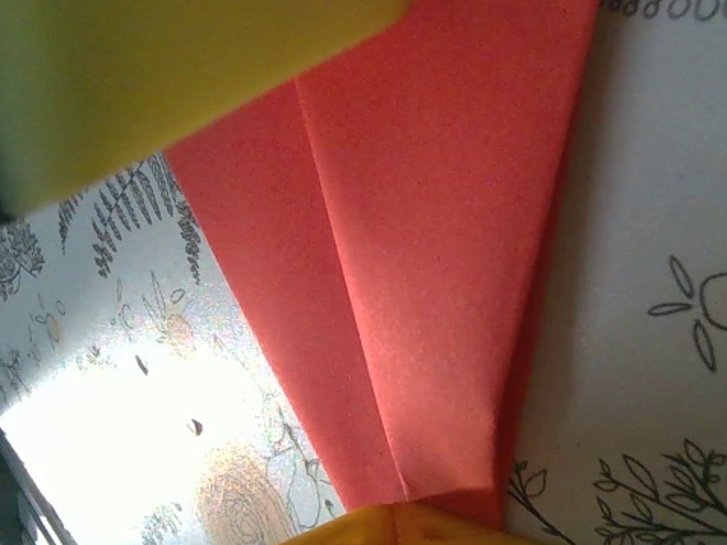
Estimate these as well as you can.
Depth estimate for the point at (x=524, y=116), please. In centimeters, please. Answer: 6.1 cm
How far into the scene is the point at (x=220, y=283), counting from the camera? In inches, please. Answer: 4.4 in
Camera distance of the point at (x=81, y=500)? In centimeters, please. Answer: 21.3 cm
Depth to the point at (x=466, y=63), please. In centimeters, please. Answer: 6.3 cm
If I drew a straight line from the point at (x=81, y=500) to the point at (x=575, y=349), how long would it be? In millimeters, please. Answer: 208 mm
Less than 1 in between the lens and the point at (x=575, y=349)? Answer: No
